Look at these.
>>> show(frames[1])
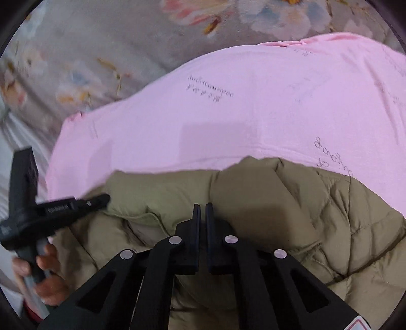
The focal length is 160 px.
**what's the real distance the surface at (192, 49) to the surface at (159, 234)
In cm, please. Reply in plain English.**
A string stretched from the surface at (192, 49) to the surface at (159, 234) would measure 37.4 cm.

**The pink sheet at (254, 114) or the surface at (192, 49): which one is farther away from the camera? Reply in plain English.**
Of the pink sheet at (254, 114) and the surface at (192, 49), the more remote from the camera is the surface at (192, 49).

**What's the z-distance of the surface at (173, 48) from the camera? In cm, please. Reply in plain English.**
From the lens, the surface at (173, 48) is about 28.0 cm away.

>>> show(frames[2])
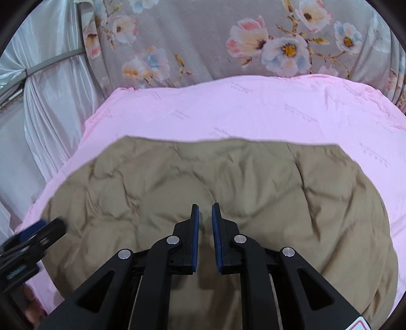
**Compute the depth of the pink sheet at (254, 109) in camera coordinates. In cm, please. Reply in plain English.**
From the viewpoint of this photo, the pink sheet at (254, 109) is 38.3 cm away.

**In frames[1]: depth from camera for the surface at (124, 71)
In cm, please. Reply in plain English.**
The photo places the surface at (124, 71) at a depth of 32.4 cm.

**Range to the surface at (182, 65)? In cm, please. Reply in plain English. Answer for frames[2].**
In camera coordinates, the surface at (182, 65) has a depth of 57.6 cm.

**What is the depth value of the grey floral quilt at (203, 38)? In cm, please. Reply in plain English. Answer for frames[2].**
Relative to the camera, the grey floral quilt at (203, 38) sits at a depth of 45.7 cm.

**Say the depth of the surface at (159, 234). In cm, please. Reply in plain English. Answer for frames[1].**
From where the picture was taken, the surface at (159, 234) is about 15.0 cm away.

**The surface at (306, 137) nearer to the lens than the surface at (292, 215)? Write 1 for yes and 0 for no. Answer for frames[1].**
0

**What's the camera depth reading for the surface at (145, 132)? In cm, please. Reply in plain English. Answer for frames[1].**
The surface at (145, 132) has a depth from the camera of 26.3 cm.

